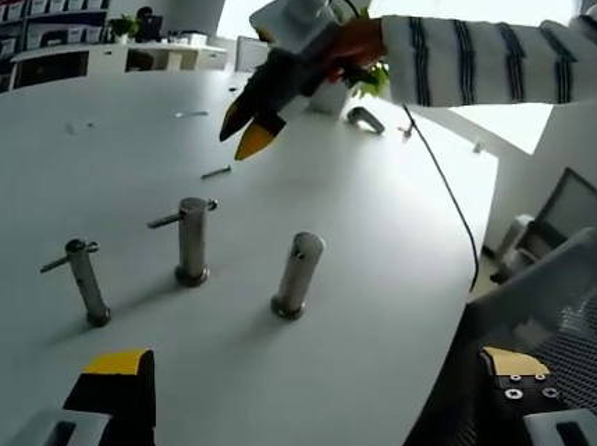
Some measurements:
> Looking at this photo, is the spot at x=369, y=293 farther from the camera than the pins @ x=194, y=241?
yes
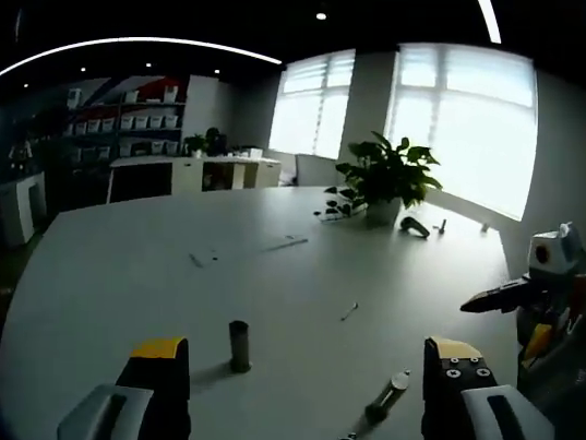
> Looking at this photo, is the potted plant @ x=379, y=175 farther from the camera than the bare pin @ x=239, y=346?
yes
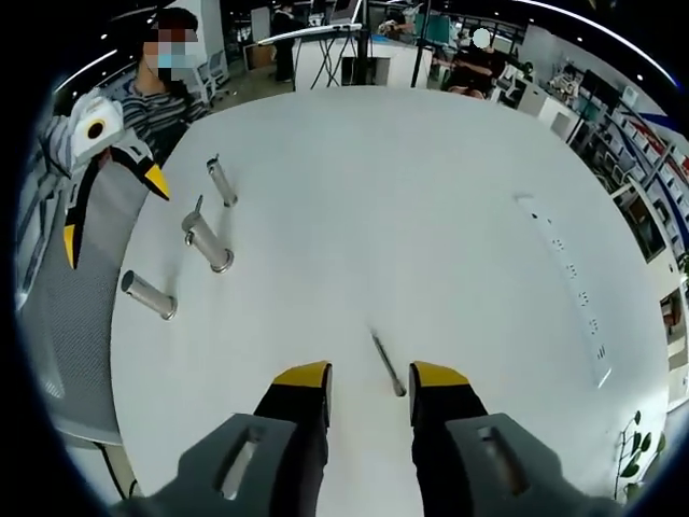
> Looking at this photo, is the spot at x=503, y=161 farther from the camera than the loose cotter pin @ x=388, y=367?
yes
